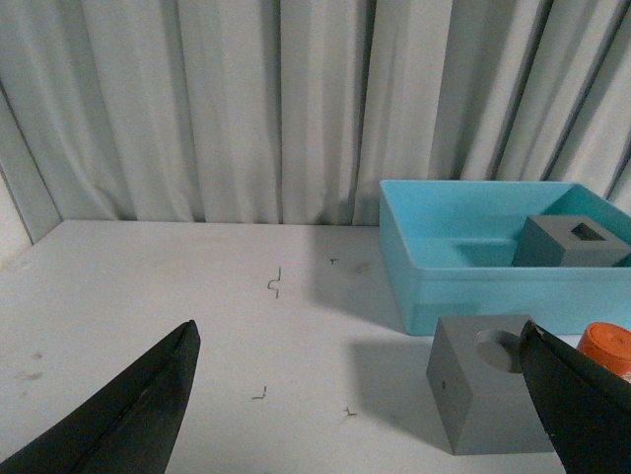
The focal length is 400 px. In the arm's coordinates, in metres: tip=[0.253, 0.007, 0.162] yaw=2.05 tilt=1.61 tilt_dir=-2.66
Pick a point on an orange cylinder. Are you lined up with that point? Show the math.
Orange cylinder: at (605, 341)
Going straight down, the gripper lands: below the image
Gap right in the image ≈ 0.256 m
Gap up in the image ≈ 0.186 m
Image right, in the arm's axes = (cos(yaw), sin(yaw)) = (cos(2.05), sin(2.05)) = (-0.461, 0.887)
Image up, in the arm's axes = (-sin(yaw), cos(yaw)) = (-0.887, -0.461)
Move = gap right · image right + gap up · image up = 0.256 · (-0.461, 0.887) + 0.186 · (-0.887, -0.461) = (-0.283, 0.141) m
Target = tip + move = (0.253, 0.007) + (-0.283, 0.141) = (-0.030, 0.148) m
Length of the move = √((-0.283)² + 0.141²) = 0.316 m
Lined up (within 0.02 m)? 0.316 ≥ 0.02, so no
